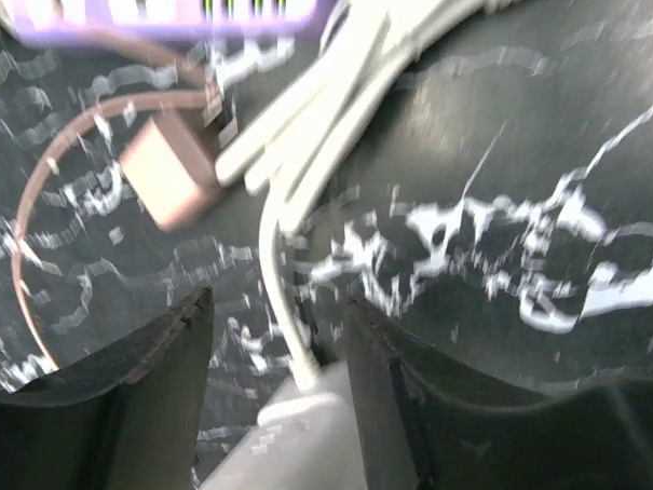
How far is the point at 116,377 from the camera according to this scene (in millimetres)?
75

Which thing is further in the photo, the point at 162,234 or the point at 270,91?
the point at 162,234

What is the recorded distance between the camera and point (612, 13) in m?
0.162

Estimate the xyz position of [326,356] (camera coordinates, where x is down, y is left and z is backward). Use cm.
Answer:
(5.3, 0.0, -22.5)

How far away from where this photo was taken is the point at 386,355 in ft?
0.302

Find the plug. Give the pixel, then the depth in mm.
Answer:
(310, 434), 167 mm

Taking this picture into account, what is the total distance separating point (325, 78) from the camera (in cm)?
16.9

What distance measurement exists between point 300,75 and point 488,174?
0.088m

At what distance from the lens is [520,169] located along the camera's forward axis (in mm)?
181

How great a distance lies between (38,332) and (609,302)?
32.1 cm

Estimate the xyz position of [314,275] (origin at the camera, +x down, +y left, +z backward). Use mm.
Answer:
(14, 6, -218)

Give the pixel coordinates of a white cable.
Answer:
(342, 89)

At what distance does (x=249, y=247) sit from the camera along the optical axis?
0.745 ft

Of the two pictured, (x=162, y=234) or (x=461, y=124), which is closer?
(x=461, y=124)

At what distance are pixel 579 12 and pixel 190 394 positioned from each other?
174 millimetres

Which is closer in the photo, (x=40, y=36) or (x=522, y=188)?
(x=522, y=188)

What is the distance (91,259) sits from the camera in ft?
0.871

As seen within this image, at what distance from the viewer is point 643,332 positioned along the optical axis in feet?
0.587

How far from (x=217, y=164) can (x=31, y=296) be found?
186mm
